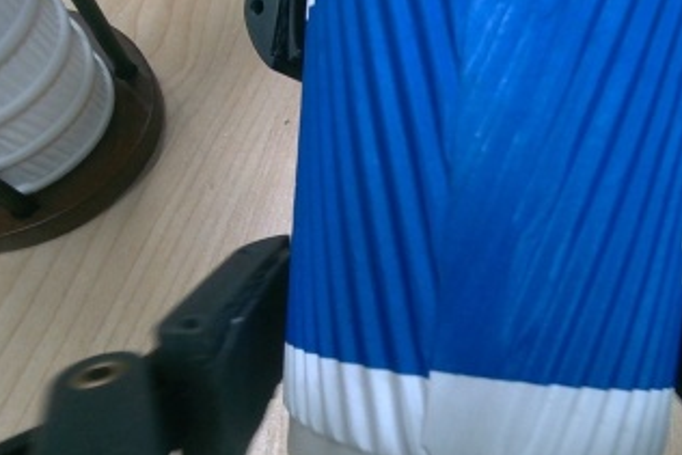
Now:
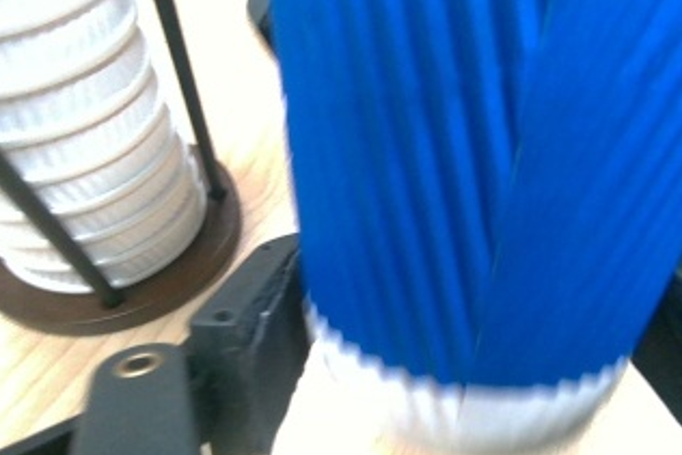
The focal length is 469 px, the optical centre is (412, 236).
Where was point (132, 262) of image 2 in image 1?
[35, 161]
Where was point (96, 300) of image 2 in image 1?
[3, 211]
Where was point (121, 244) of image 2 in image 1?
[9, 140]
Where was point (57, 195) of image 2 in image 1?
out of view
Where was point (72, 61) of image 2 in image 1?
out of view
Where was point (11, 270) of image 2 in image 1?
out of view
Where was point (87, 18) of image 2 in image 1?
out of view
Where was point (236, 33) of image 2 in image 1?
out of view
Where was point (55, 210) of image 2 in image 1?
out of view
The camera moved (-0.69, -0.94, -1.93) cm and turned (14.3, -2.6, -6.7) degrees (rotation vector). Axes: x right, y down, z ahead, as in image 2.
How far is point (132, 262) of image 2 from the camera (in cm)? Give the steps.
In image 1: (35, 161)
Lens distortion: small
With the camera's turn undone = (35, 161) rotated by (-14.3, 2.6, 6.7) degrees = (79, 239)
Parallax in x = 79 - 132 = -53 px
Pixels from centre = 79 - 412 = -333 px
Depth = (focal length * move right - pixels from centre * move ahead) / parallax = (469 * (-0.69) - (-333) * (-1.93)) / (-53) = (-323.61 - 642.69) / (-53) = -966.3 / (-53) = 18.2 cm
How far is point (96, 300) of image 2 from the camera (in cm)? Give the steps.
In image 1: (3, 211)
Lens distortion: small
With the camera's turn undone = (3, 211) rotated by (-14.3, 2.6, 6.7) degrees = (36, 282)
Parallax in x = 36 - 96 = -60 px
Pixels from centre = 36 - 412 = -376 px
Depth = (focal length * move right - pixels from centre * move ahead) / parallax = (469 * (-0.69) - (-376) * (-1.93)) / (-60) = (-323.61 - 725.68) / (-60) = -1049.29 / (-60) = 17.5 cm
